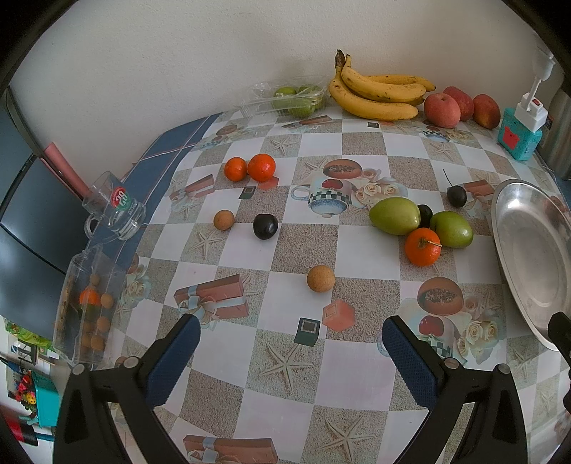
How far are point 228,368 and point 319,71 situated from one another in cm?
56.2

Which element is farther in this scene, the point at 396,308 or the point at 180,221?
the point at 180,221

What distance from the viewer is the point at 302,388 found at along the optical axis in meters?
0.17

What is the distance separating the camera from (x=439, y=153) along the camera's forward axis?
0.25 metres

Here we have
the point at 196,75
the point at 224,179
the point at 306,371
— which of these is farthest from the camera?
the point at 196,75

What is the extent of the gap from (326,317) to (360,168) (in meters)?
0.20

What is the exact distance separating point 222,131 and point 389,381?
51.7cm

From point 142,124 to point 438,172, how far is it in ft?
2.73

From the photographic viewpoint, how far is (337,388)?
0.518 ft

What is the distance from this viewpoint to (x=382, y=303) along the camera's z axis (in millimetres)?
185

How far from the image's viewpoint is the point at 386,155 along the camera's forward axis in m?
0.27

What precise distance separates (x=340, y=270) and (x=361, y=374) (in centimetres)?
10.2

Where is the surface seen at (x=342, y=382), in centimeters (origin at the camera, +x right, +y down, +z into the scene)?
(4.5, 11.1, 16.0)

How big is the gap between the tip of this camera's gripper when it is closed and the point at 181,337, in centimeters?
6.7

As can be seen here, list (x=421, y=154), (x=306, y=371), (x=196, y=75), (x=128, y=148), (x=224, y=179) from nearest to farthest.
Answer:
(x=306, y=371) < (x=421, y=154) < (x=224, y=179) < (x=196, y=75) < (x=128, y=148)

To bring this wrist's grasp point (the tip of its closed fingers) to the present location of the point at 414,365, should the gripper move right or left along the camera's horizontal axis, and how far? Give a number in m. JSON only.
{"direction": "right", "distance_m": 0.051}

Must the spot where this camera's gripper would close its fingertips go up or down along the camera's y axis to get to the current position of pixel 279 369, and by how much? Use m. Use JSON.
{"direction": "down", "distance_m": 0.072}

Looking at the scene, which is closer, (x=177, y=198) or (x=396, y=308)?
(x=396, y=308)

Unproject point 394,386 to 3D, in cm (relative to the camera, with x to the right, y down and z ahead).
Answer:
(8.9, 11.5, 14.6)

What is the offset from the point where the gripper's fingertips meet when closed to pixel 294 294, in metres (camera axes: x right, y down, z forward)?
(0.006, 0.007, 0.079)

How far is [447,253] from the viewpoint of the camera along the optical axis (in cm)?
18.9

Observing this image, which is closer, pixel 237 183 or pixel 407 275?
pixel 407 275

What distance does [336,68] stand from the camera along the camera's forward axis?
0.30 meters

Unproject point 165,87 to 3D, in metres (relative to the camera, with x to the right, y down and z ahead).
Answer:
(-0.352, -0.465, 0.419)

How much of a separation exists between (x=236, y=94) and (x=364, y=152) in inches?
15.44

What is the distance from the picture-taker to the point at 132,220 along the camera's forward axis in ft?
1.04

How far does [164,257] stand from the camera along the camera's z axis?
276 mm
